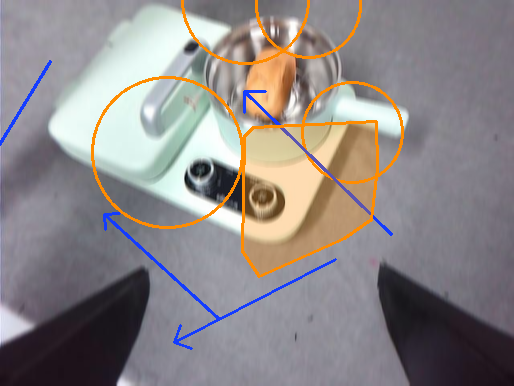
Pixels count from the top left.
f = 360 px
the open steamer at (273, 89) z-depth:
41 cm
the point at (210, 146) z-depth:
48 cm
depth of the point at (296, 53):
45 cm
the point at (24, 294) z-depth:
47 cm
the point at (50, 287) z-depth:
47 cm
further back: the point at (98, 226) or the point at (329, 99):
The point at (98, 226)
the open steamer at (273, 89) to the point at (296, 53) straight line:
7 cm
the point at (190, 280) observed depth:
46 cm
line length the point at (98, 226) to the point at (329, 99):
35 cm
